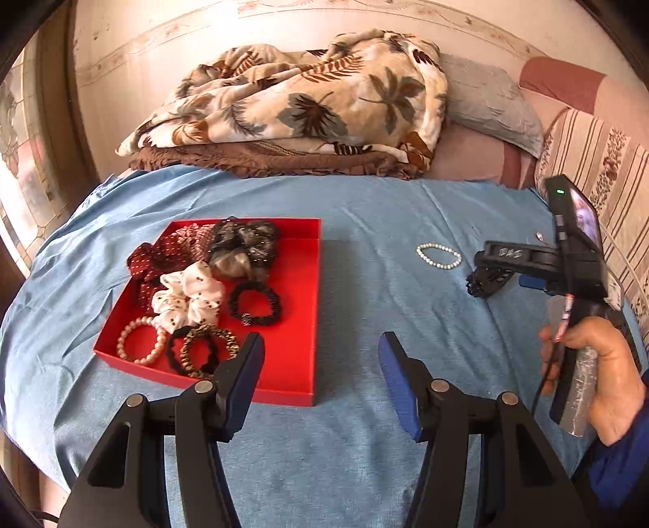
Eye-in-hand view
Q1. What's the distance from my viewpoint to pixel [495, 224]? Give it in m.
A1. 0.402 m

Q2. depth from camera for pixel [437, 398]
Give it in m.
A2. 0.066 m

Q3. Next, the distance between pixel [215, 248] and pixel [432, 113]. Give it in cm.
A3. 50.5 cm

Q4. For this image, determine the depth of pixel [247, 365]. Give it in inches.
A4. 3.7 in

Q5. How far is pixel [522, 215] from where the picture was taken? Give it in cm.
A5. 43.6 cm

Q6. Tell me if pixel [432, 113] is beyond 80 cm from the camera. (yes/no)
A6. No

